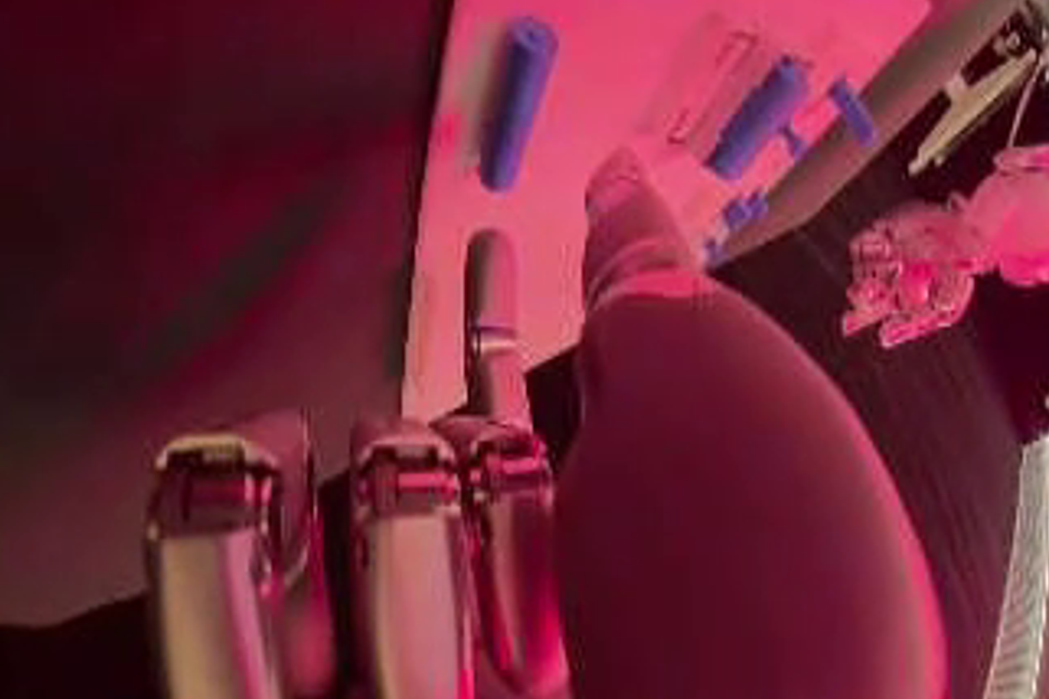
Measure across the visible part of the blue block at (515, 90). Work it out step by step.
True span ≈ 4.9 cm
Opposite edges: (486, 184), (538, 19)
Span in pixels = sqrt((538 - 486)^2 + (184 - 19)^2) = 173 px
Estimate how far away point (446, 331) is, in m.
0.254
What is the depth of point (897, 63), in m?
0.322
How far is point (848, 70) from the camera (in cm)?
27.5
